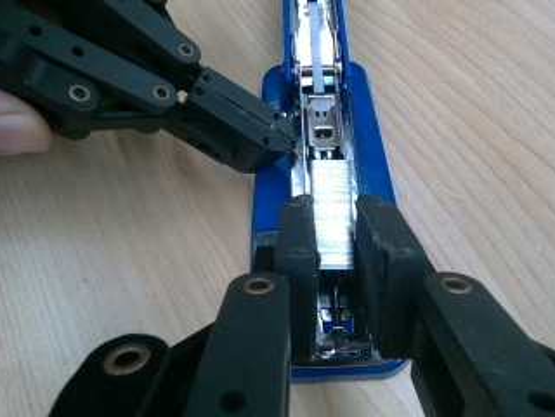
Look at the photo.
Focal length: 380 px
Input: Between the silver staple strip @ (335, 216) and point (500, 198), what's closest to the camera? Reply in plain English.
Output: Between the silver staple strip @ (335, 216) and point (500, 198), the one closer to the camera is the silver staple strip @ (335, 216).
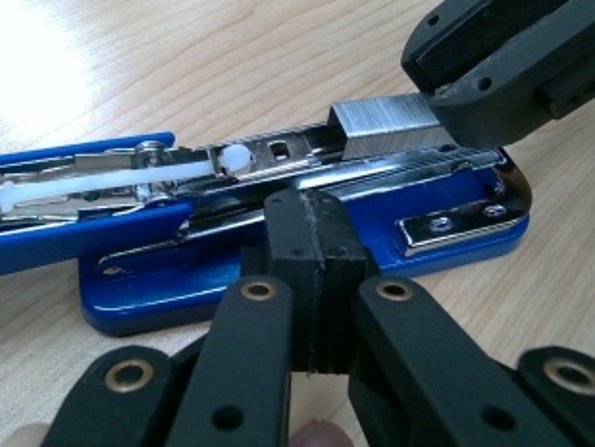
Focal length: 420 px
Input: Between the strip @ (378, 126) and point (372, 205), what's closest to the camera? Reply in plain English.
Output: Between the strip @ (378, 126) and point (372, 205), the one closer to the camera is the strip @ (378, 126).
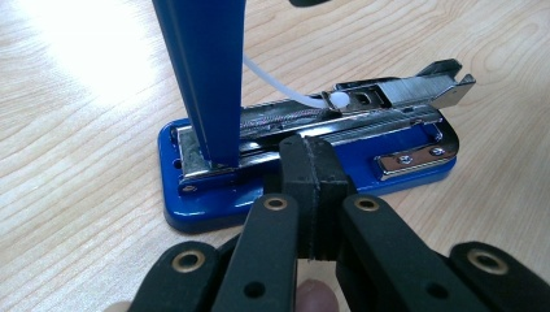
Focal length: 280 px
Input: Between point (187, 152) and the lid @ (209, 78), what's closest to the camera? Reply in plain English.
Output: Between point (187, 152) and the lid @ (209, 78), the one closer to the camera is the lid @ (209, 78).
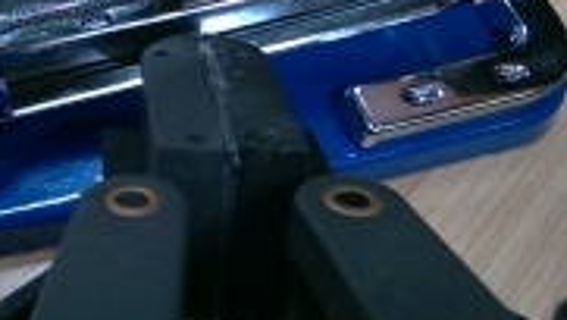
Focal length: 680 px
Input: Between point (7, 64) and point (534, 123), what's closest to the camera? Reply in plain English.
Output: Between point (7, 64) and point (534, 123), the one closer to the camera is point (7, 64).
